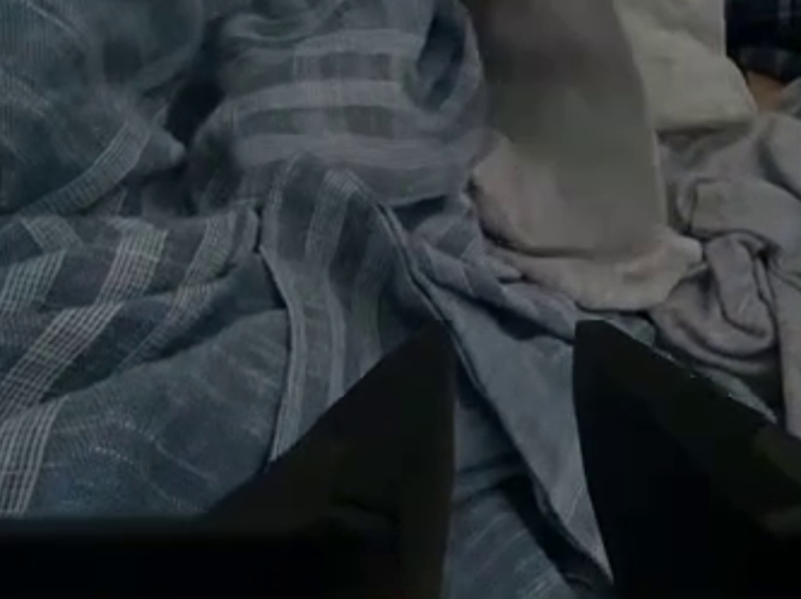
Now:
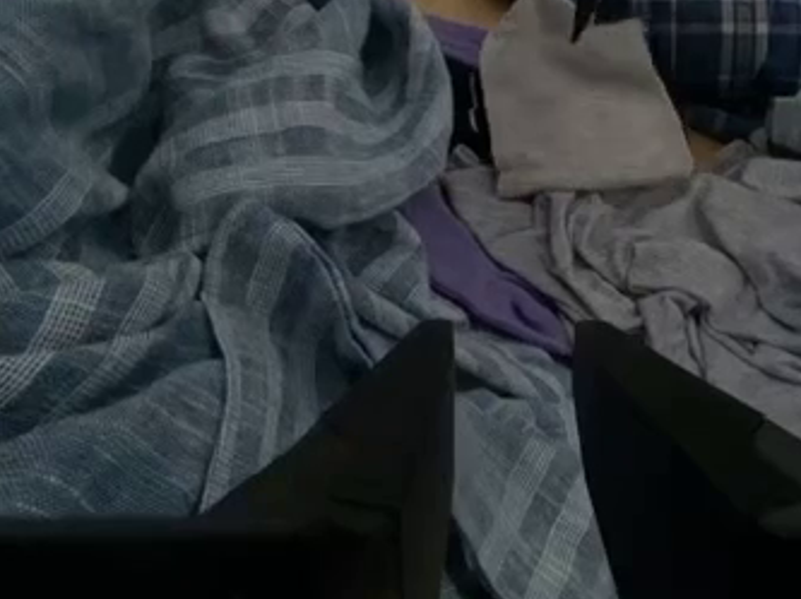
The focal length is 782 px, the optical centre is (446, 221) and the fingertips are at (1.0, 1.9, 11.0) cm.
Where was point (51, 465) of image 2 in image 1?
[126, 412]
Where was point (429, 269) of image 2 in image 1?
[482, 226]
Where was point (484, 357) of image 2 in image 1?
[545, 305]
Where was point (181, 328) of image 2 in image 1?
[243, 279]
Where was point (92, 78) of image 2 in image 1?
[143, 33]
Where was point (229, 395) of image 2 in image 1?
[294, 344]
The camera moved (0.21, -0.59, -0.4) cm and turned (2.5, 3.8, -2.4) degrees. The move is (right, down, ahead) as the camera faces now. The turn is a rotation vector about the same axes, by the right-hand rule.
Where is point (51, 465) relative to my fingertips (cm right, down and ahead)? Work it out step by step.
Match in image 1: (126, 412)
Lens distortion: small, but the parallax is too slight for a reliable depth
Depth by eye ≈ 13.7 cm
Right of the camera = (x − centre x) × depth / focal length = (51 − 446) × 13.7 / 782 = -6.9 cm
Down from the camera = (y − centre y) × depth / focal length = (465 − 221) × 13.7 / 782 = 4.3 cm
Offset = (right, down, depth) − fingertips = (-6.9, 4.3, 13.7) − (1.0, 1.9, 11.0) = (-7.9, 2.4, 2.7) cm
Would the fingertips close on that exact spot? no
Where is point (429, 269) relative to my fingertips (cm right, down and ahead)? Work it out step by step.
Match in image 1: (482, 226)
Lens distortion: small, but the parallax is too slight for a reliable depth
Depth by eye ≈ 28.3 cm
Right of the camera = (x − centre x) × depth / focal length = (429 − 446) × 28.3 / 782 = -0.6 cm
Down from the camera = (y − centre y) × depth / focal length = (269 − 221) × 28.3 / 782 = 1.7 cm
Offset = (right, down, depth) − fingertips = (-0.6, 1.7, 28.3) − (1.0, 1.9, 11.0) = (-1.6, -0.2, 17.3) cm
Would the fingertips close on that exact spot? no
